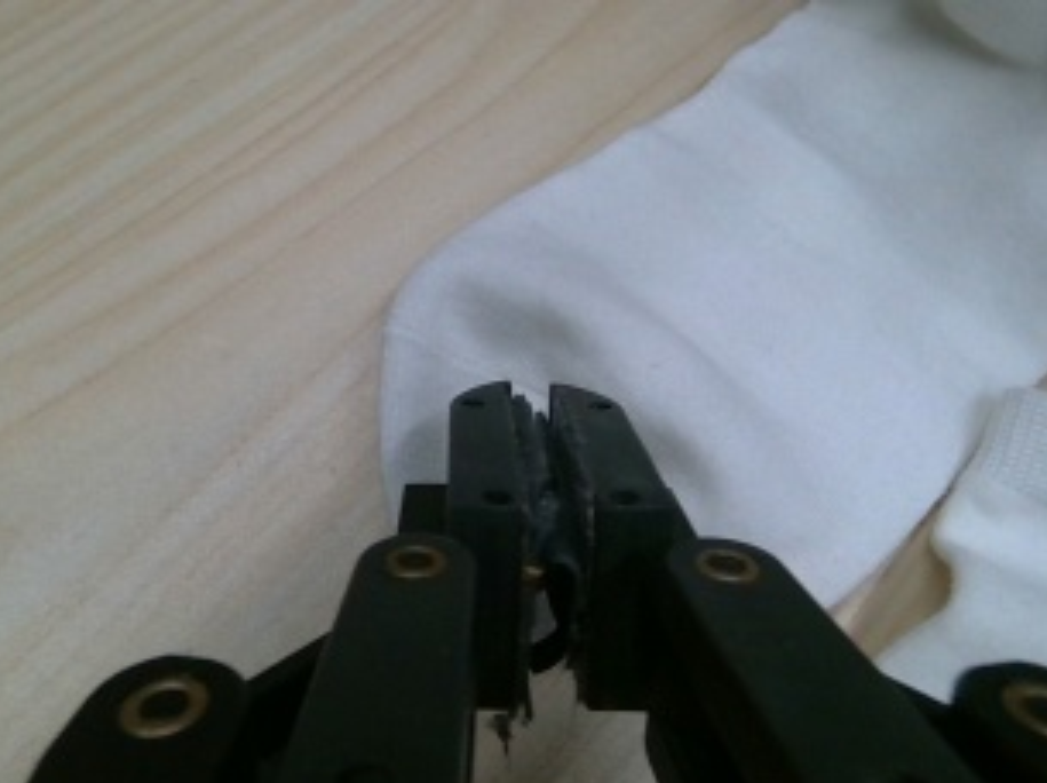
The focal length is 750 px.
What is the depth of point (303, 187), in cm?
13.7
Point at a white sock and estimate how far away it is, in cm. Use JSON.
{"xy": [832, 255], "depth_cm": 13.5}
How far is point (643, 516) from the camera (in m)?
0.075
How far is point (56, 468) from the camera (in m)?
0.114
